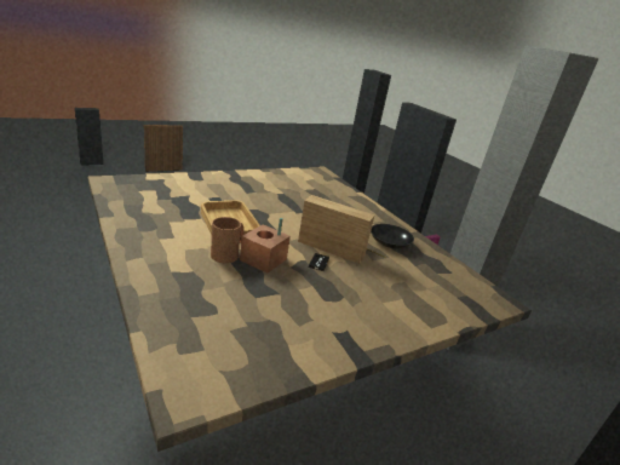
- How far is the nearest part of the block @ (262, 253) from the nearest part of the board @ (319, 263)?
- 2.5 inches
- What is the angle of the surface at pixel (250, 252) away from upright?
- 0 deg
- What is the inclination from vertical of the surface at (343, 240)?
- 0 deg
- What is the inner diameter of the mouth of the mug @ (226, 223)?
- 2.6 inches
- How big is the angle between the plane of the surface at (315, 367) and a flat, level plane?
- 0 deg
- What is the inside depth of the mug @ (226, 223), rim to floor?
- 3.7 inches
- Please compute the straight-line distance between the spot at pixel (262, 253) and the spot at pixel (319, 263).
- 6.5 inches
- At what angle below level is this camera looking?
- 27 deg
